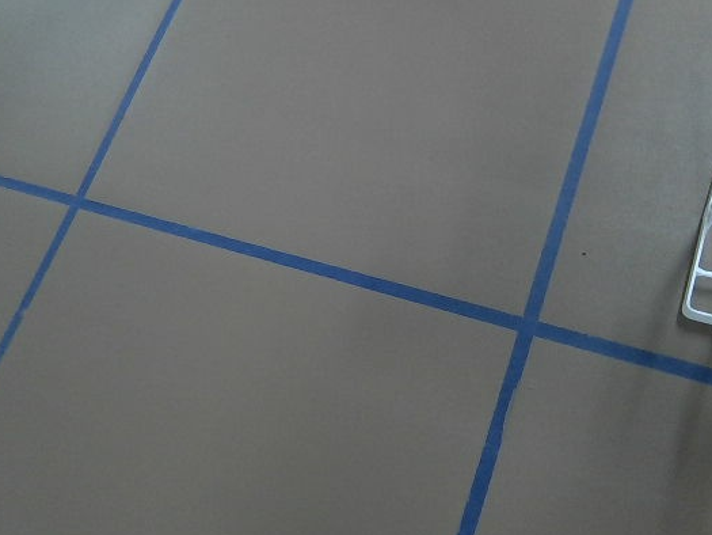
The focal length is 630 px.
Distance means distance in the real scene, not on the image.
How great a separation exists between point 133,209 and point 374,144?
21.2 cm

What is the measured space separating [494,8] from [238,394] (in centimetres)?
35.7

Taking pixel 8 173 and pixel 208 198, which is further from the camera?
pixel 8 173

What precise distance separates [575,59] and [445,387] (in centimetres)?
26.0

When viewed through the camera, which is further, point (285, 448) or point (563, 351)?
point (285, 448)

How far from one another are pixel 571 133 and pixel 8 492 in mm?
488

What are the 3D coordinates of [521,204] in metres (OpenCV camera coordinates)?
(0.115, -0.044, 0.434)

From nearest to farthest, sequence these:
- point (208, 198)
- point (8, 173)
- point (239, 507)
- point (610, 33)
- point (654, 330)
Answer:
point (654, 330) < point (239, 507) < point (610, 33) < point (208, 198) < point (8, 173)

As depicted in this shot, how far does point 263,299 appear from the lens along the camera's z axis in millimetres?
465

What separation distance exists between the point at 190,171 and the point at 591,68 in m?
0.33

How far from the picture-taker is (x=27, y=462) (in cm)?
47.2

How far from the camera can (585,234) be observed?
41.5cm

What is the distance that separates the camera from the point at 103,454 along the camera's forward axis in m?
0.46

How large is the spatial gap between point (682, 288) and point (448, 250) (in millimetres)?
148

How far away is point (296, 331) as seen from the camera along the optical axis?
0.45m

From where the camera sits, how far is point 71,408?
18.80 inches

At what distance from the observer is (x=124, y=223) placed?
525 millimetres

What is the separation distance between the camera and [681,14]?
1.477 ft

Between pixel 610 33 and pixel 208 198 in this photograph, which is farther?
pixel 208 198

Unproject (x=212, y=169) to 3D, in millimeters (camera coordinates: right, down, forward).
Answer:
(-119, -82, 519)

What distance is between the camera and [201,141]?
1.745ft

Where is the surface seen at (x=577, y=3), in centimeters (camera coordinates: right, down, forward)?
(16.9, -20.2, 47.7)

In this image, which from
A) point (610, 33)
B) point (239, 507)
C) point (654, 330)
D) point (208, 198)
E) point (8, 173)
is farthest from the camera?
point (8, 173)
